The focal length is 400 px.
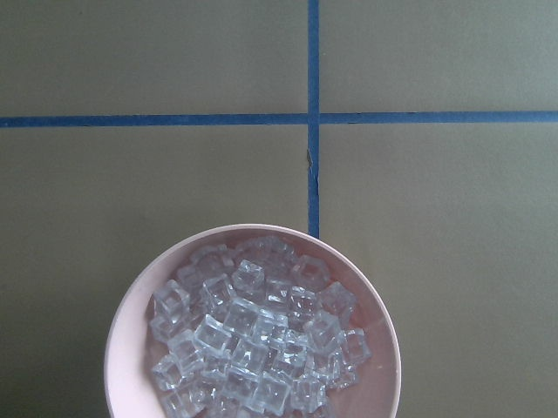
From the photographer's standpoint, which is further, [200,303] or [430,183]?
[430,183]

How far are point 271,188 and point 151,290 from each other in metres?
0.139

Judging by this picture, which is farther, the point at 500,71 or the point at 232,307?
the point at 500,71

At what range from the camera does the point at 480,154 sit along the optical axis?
0.371m

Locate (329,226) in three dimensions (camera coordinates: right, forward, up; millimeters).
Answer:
(45, 372, -18)

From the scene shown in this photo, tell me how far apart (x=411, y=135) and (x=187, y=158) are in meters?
0.208

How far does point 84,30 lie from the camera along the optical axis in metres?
0.382

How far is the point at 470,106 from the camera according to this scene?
1.220ft

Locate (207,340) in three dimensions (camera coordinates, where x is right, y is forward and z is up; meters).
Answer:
(-0.056, 0.314, -0.103)

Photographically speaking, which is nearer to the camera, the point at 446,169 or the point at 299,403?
the point at 299,403

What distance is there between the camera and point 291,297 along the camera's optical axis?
1.046 feet

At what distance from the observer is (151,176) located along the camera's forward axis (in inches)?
14.84

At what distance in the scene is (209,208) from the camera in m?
0.375

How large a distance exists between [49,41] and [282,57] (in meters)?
0.223

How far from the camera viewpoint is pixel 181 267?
31.7 centimetres

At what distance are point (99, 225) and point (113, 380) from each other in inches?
5.94

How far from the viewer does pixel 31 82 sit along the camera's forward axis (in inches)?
15.02

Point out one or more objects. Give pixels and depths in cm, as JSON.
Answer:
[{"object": "pink bowl", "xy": [131, 348], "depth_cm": 30.3}]
